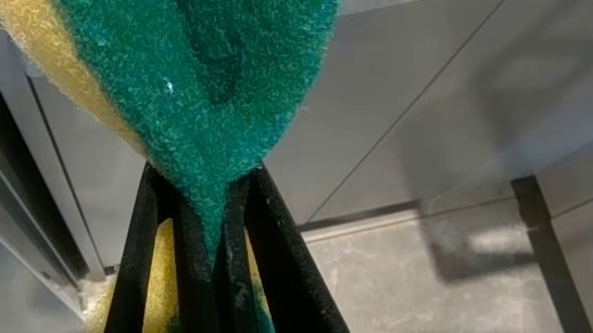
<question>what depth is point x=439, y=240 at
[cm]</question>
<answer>125.2cm</answer>
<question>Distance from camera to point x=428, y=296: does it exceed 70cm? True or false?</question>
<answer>True</answer>
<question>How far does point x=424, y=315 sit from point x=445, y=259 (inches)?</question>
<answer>4.1in</answer>
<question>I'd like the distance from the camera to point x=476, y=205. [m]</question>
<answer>1.288m</answer>
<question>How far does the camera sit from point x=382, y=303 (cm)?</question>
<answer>118.8cm</answer>
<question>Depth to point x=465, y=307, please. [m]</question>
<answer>1.213m</answer>
